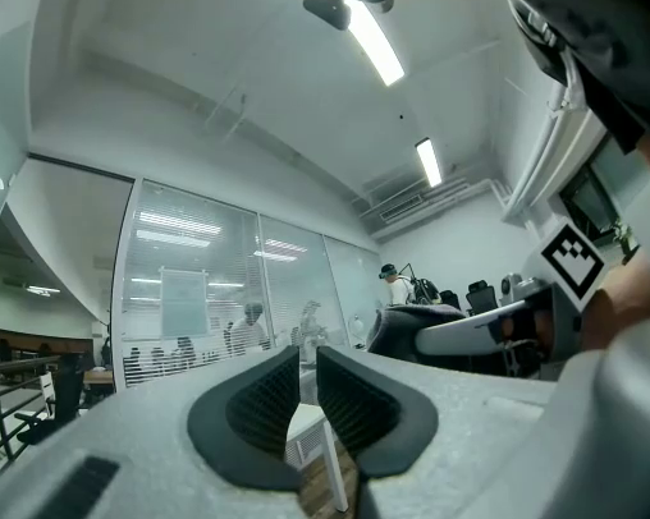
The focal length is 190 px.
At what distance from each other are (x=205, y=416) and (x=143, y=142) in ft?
6.31

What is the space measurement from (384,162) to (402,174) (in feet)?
1.74

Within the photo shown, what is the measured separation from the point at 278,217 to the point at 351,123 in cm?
149.4

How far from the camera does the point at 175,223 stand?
44.48 inches

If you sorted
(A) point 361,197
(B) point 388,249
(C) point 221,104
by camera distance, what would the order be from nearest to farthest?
(C) point 221,104, (A) point 361,197, (B) point 388,249

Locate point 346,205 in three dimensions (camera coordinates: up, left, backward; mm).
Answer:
(1039, -411, -3620)

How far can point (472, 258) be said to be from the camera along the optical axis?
322.0 cm

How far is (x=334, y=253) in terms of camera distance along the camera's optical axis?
2.66 meters

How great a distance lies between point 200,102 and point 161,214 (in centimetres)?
138.6

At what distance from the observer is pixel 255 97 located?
152.6cm

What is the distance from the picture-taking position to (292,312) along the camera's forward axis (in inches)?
66.83

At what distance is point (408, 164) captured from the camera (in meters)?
2.93

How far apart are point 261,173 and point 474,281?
3953 mm

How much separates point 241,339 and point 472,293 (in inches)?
138.94

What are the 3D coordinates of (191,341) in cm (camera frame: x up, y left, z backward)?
(-51.9, 81.3, -98.5)

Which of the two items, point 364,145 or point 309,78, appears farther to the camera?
point 364,145

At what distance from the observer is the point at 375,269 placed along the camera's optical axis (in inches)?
143.86

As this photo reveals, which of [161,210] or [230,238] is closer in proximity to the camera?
[161,210]

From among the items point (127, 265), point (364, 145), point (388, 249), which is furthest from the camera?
point (388, 249)

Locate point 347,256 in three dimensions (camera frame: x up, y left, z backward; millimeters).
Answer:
(48, -341, -2932)

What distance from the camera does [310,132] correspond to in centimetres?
208.3

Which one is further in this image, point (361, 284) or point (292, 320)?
point (361, 284)

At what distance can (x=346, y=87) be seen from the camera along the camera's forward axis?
1.64m
